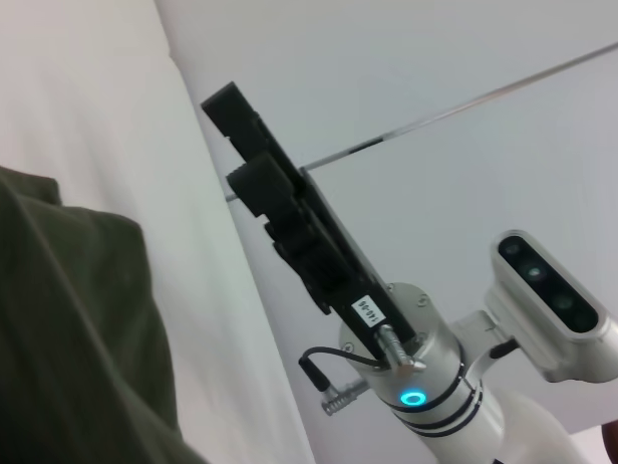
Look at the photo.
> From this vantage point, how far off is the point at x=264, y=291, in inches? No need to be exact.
27 in
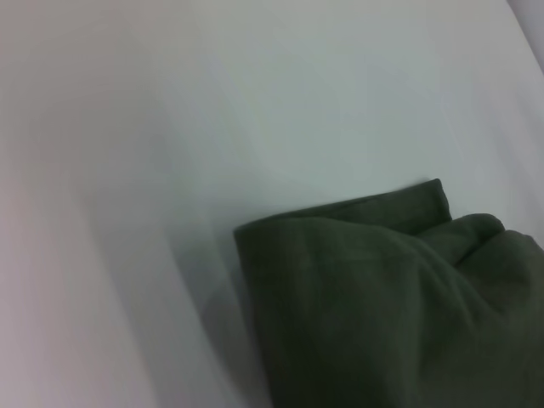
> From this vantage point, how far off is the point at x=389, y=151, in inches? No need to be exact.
13 in
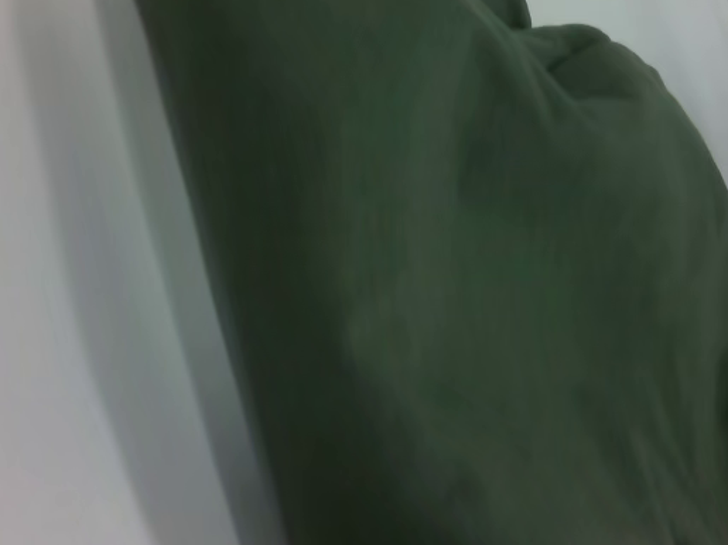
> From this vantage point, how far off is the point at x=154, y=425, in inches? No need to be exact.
7 in
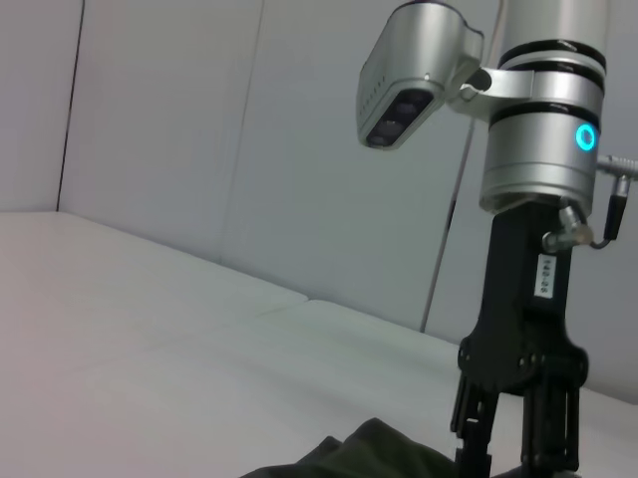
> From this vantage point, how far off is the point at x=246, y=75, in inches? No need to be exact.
39 in
